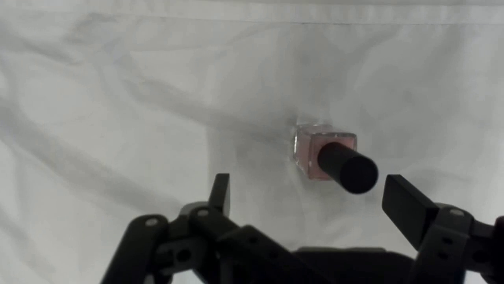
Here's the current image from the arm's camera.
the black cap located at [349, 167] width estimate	1.7 cm
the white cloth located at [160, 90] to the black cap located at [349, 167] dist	13.1 cm
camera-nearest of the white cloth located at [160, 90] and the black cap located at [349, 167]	the black cap
